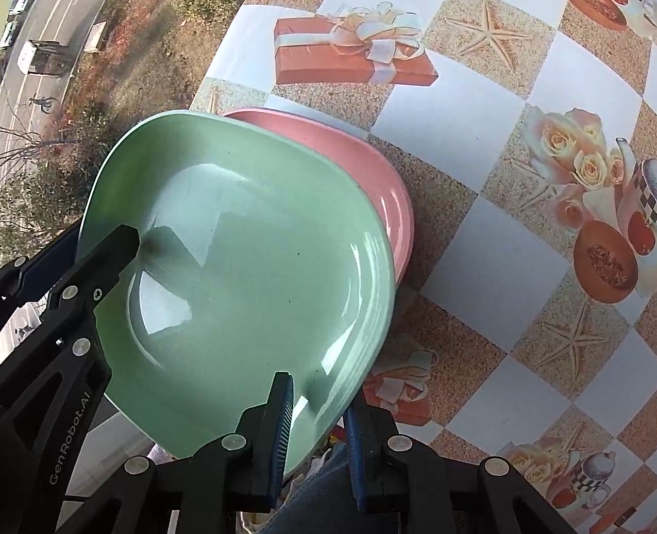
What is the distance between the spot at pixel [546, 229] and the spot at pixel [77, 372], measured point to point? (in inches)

Roughly 8.3 in.

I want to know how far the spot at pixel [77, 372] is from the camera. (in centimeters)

Roughly 6.7 cm.

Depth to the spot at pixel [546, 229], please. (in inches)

Roughly 5.5 in.

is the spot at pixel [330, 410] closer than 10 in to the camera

Yes.

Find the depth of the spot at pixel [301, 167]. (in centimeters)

Roughly 10.4 cm.

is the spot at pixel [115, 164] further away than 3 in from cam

Yes.

